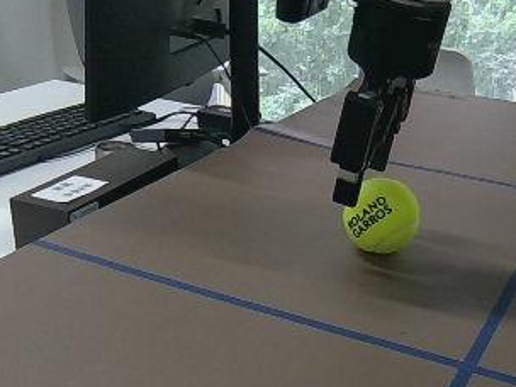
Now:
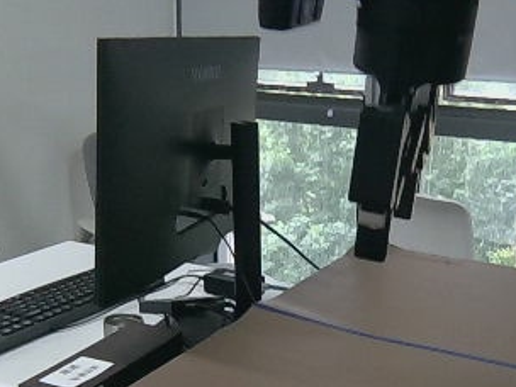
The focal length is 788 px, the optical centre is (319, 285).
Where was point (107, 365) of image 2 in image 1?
[101, 184]
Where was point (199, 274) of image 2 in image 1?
[192, 111]
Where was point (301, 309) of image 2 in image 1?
[302, 134]
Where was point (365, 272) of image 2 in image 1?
hidden
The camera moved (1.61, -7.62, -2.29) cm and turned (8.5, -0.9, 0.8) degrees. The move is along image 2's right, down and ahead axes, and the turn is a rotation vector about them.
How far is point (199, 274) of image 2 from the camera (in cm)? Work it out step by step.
Same point in image 1: (192, 111)
Lens distortion: small
Corrected for the turn = (192, 111) rotated by (-8.5, 0.9, -0.8) degrees = (206, 232)
Disparity in y = 232 - 274 = -42 px
Pixels from centre = 232 - 285 = -53 px
Depth = (focal length * move down - pixels from centre * move ahead) / disparity = (788 * (-7.62) - (-53) * (-2.29)) / (-42) = (-6004.56 - 121.37) / (-42) = -6125.93 / (-42) = 145.9 cm
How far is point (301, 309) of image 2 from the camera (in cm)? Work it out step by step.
Same point in image 1: (302, 134)
Lens distortion: small
Corrected for the turn = (302, 134) rotated by (-8.5, 0.9, -0.8) degrees = (313, 253)
Disparity in y = 253 - 309 = -56 px
Pixels from centre = 253 - 285 = -32 px
Depth = (focal length * move down - pixels from centre * move ahead) / disparity = (788 * (-7.62) - (-32) * (-2.29)) / (-56) = (-6004.56 - 73.28) / (-56) = -6077.84 / (-56) = 108.5 cm
